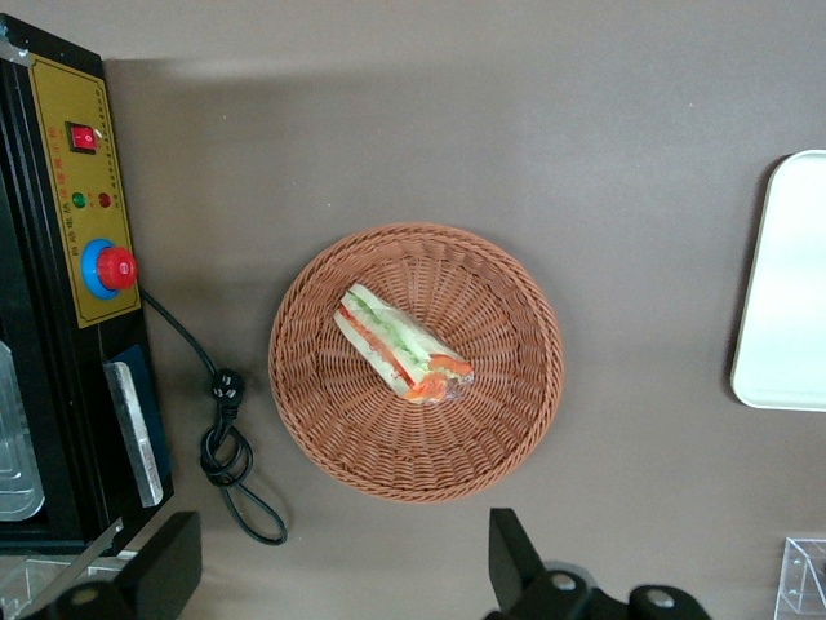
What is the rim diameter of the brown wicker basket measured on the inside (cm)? 27.0
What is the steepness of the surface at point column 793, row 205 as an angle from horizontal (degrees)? 1
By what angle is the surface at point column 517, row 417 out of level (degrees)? 64
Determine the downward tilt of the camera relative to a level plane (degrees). 78
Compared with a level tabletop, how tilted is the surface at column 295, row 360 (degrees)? 59
